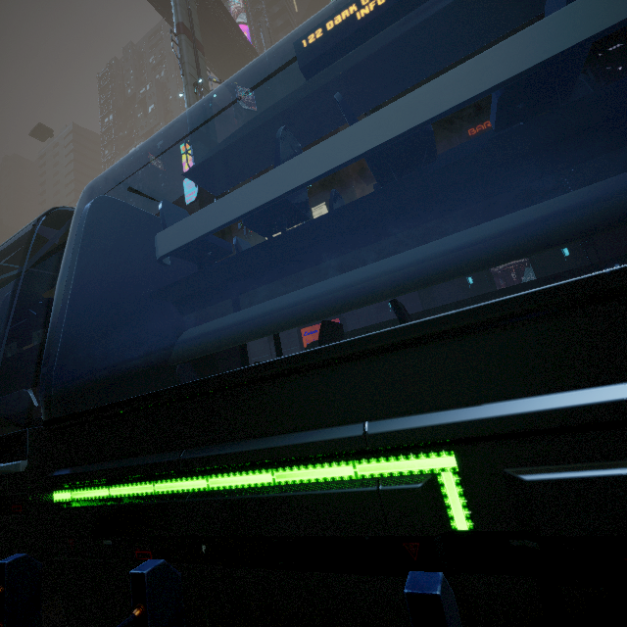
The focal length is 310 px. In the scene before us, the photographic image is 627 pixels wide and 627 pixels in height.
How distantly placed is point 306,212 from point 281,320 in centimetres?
134

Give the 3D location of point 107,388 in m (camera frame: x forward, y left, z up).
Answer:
(3.25, 2.14, -0.78)

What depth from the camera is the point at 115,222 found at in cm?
388

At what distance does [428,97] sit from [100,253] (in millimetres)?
3629

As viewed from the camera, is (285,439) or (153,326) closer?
(285,439)

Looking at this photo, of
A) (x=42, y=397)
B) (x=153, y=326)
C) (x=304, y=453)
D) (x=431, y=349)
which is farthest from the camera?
(x=42, y=397)

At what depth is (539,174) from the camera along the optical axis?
2283 mm

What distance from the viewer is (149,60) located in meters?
71.1

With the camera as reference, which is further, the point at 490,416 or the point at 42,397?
the point at 42,397

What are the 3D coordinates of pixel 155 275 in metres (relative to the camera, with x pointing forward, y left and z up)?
(4.20, 2.12, 0.50)

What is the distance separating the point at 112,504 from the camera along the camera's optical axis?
2340mm

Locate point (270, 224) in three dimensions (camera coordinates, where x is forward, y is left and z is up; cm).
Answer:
(296, 40, 84)

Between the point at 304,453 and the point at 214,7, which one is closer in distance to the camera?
the point at 304,453

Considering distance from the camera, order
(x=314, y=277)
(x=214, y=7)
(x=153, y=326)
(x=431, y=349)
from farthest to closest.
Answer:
(x=214, y=7) > (x=153, y=326) > (x=314, y=277) > (x=431, y=349)

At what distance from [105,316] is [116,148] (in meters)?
84.3

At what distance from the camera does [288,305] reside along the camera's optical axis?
2.12 metres

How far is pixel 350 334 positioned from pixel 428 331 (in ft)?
9.19

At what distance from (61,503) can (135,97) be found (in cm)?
9232

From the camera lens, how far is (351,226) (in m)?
2.76

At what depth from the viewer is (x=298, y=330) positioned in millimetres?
15086

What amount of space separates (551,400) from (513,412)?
15 centimetres

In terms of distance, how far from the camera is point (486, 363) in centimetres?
140

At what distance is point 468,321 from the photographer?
1.41 metres
